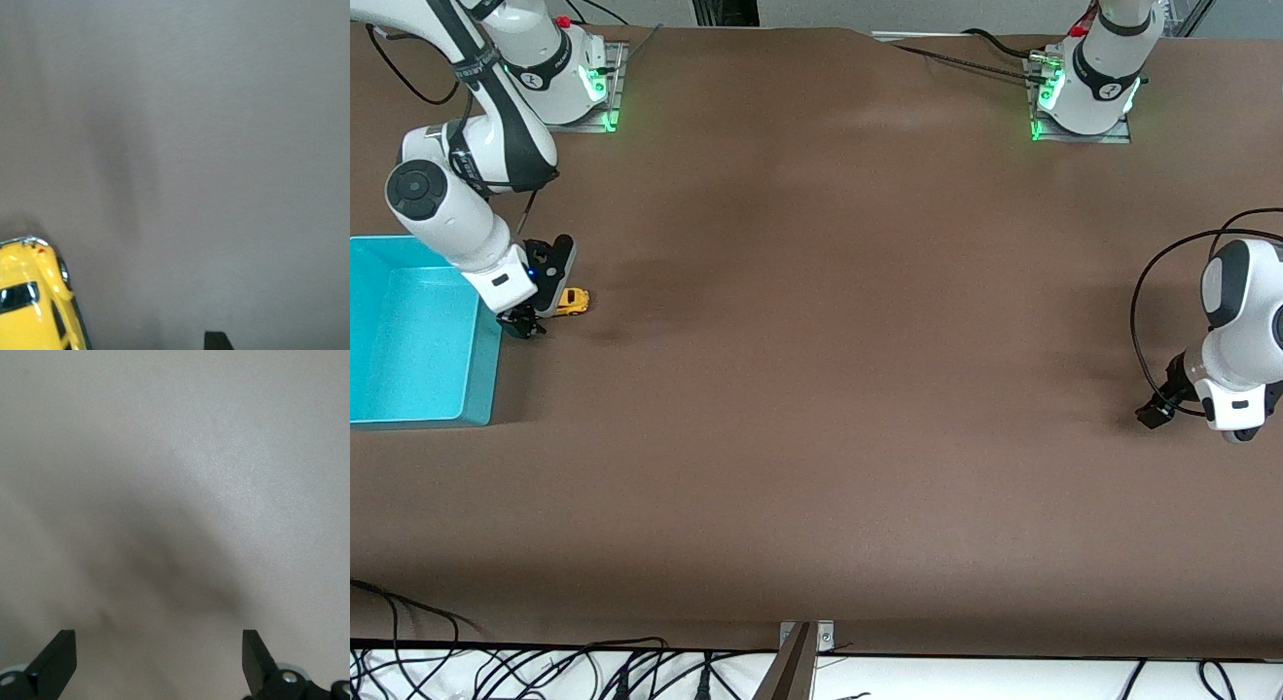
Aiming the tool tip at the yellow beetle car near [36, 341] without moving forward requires 0.025 m left and 0.012 m down.
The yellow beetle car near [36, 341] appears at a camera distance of 0.187 m.
